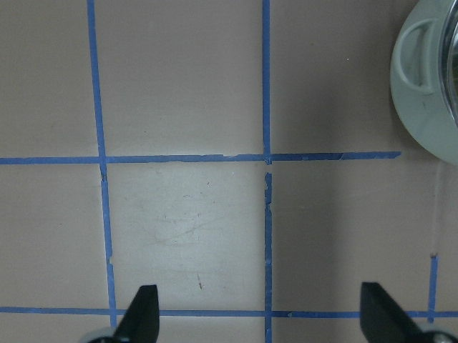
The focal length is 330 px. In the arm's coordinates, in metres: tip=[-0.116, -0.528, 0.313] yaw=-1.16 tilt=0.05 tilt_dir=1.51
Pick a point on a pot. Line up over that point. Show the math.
Pot: at (418, 60)
Spot straight below the gripper: (250, 192)
Gap right in the image ≈ 0.173 m
Gap up in the image ≈ 0.152 m
Image right, in the arm's axes = (cos(yaw), sin(yaw)) = (cos(-1.16), sin(-1.16)) = (0.399, -0.917)
Image up, in the arm's axes = (-sin(yaw), cos(yaw)) = (0.917, 0.399)
Move = gap right * image right + gap up * image up = 0.173 * (0.399, -0.917) + 0.152 * (0.917, 0.399) = (0.208, -0.098) m
Goal = tip + move = (-0.116, -0.528) + (0.208, -0.098) = (0.092, -0.626) m
Length of the move = sqrt(0.208^2 + (-0.098)^2) = 0.230 m
Lined up before the move (within 0.02 m)? 0.230 >= 0.02, so no
